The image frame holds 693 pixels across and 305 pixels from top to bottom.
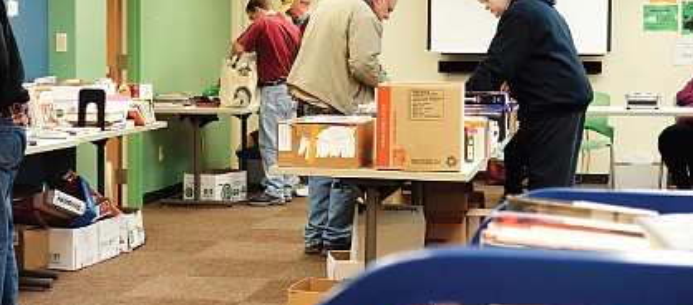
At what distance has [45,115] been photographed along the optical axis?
6619 millimetres

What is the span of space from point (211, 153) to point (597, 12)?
3482mm

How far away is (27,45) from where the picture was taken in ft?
24.6

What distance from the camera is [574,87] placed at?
5.59 m

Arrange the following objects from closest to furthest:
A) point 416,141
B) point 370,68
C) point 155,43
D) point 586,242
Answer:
1. point 586,242
2. point 416,141
3. point 370,68
4. point 155,43

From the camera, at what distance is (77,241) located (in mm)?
6510

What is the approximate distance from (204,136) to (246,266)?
4.01 metres

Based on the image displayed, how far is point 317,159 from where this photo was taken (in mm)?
4874

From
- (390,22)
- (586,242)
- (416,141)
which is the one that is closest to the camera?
(586,242)

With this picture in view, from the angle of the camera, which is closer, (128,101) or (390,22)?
(128,101)

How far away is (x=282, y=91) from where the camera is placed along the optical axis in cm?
930

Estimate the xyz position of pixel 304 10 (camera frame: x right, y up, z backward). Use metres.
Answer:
(-0.32, 1.07, -9.80)

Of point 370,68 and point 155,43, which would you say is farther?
point 155,43

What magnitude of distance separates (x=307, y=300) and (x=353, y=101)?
2.30m

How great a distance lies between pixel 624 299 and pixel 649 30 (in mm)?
10714

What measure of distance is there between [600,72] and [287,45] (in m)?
3.23

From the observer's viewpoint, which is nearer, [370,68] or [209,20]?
[370,68]

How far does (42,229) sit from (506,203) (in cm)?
534

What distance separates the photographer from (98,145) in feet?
24.2

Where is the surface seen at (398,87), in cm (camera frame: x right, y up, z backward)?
(19, 24, -476)

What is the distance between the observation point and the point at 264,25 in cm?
925

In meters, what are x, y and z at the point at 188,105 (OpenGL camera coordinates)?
(-1.15, 0.34, -9.35)

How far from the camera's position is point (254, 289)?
6.15 meters
